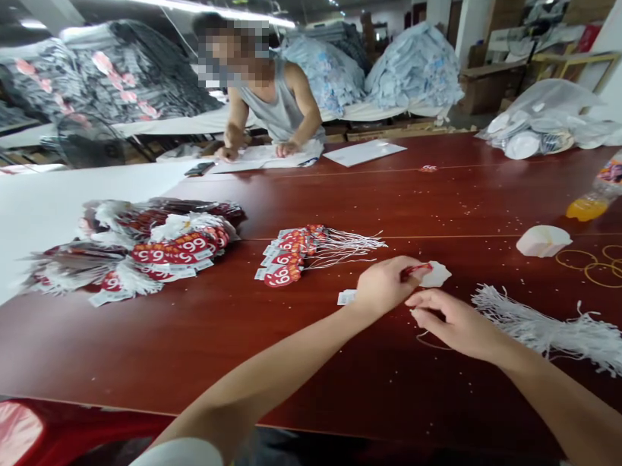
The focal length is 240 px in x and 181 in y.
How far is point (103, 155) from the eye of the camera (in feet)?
7.097

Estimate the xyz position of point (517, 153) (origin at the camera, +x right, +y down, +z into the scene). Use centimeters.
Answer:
(71.2, -36.9, 72.4)

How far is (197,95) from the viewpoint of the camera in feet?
10.031

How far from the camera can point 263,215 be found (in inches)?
33.18

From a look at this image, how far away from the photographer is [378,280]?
333 mm

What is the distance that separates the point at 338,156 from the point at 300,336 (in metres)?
1.031

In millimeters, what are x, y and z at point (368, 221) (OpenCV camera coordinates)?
(161, -40, 636)

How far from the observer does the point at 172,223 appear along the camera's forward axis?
0.707 meters

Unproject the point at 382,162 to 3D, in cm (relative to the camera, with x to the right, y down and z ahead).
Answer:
(29.9, -37.7, 97.1)

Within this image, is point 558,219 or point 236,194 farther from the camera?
point 236,194

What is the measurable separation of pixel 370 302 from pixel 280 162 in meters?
1.020

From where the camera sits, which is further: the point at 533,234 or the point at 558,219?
the point at 558,219

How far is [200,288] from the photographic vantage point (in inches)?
24.18

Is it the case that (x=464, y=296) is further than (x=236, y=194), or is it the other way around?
(x=236, y=194)

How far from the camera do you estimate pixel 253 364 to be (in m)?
0.282

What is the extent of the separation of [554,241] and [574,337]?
0.222 meters

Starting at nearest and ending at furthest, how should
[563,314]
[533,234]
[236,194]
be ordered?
[563,314] → [533,234] → [236,194]

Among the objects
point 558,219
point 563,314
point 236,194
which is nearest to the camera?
point 563,314

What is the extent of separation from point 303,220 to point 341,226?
0.449 feet

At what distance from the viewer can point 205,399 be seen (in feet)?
0.860

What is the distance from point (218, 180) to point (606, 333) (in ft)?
4.589

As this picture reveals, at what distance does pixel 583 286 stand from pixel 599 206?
274mm

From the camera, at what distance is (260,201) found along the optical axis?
0.955 meters
